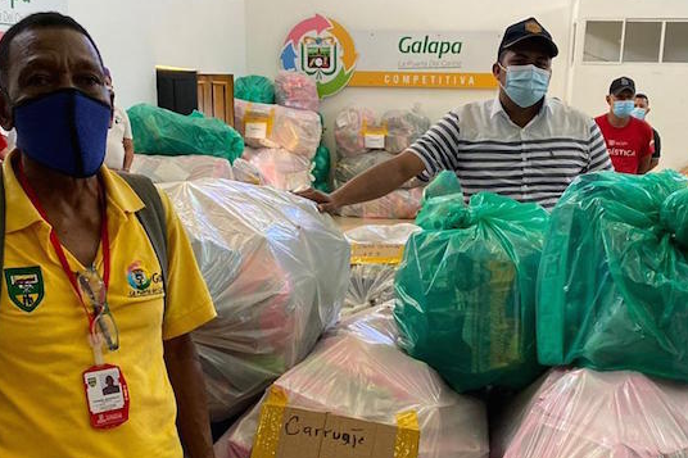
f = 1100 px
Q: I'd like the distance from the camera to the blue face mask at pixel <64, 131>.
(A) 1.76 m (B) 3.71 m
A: (A) 1.76 m
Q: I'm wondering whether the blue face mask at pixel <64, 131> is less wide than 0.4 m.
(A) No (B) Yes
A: (B) Yes
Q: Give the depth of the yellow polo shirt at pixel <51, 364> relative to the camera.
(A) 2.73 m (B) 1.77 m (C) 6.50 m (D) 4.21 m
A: (B) 1.77 m
